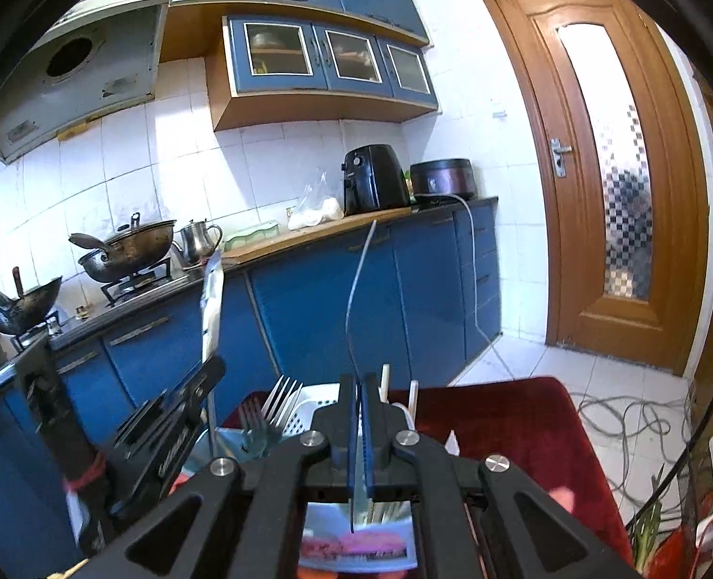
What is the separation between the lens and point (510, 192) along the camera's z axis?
4.053 feet

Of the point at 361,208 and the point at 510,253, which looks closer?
the point at 361,208

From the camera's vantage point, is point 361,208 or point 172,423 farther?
point 361,208

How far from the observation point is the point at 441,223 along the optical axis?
106.6 centimetres

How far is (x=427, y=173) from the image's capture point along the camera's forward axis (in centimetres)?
125.4

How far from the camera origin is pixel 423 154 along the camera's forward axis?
1541mm

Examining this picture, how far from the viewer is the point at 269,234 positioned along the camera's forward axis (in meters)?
1.076

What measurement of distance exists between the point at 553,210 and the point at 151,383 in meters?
1.590

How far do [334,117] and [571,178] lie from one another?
1143 mm

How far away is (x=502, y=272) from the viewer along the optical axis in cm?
142.1

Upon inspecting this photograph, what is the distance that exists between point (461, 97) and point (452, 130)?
0.200m

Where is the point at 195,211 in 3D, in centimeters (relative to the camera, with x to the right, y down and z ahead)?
(-61.7, -30.9, 96.8)

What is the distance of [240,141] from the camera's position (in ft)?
3.402

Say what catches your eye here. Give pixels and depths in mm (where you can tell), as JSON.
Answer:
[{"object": "white perforated utensil holder", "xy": [307, 413]}, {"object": "dark red cloth", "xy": [506, 420], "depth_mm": 321}, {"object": "floor", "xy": [629, 425]}, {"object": "air fryer", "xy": [373, 178], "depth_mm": 1063}]

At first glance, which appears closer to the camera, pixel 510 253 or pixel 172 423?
pixel 172 423

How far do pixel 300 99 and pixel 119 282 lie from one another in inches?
35.14

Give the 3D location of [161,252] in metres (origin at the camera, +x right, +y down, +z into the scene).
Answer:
(-0.545, -0.112, 0.682)

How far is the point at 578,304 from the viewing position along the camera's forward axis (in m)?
1.115
